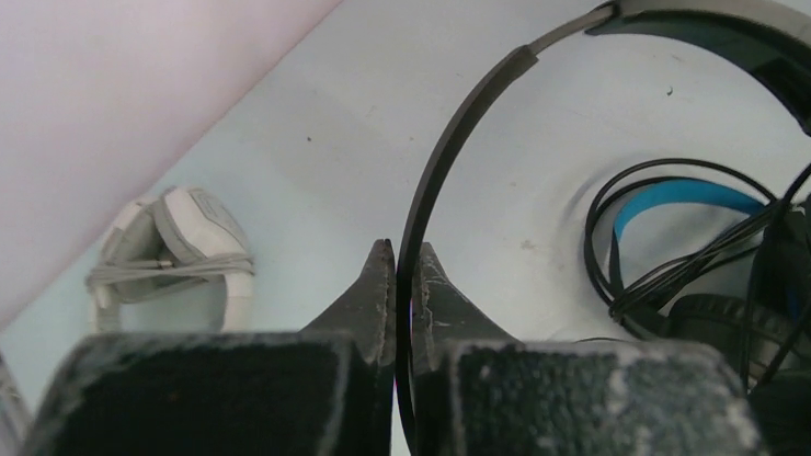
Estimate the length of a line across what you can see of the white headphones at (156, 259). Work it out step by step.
Real span ~ 15.3 cm
Endpoints: (100, 260), (252, 258)
Span in pixels = sqrt((252 - 100)**2 + (260 - 258)**2) = 152 px
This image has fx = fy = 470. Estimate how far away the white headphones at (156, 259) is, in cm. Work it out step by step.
Depth = focal length * real span / span in pixels = 470 * 15.3 / 152 = 47.3 cm
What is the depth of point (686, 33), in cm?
11.2
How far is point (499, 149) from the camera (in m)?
0.539
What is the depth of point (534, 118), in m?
0.545
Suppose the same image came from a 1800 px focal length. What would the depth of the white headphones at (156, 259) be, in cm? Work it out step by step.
Depth = focal length * real span / span in pixels = 1800 * 15.3 / 152 = 181.2 cm
